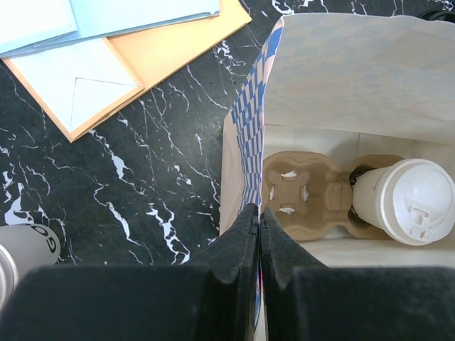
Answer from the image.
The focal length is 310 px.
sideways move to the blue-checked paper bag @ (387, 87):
Right by 0.09 meters.
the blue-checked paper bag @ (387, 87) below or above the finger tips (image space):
Above.
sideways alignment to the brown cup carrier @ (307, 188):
Right by 0.06 meters.
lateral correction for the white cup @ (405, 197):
Right.
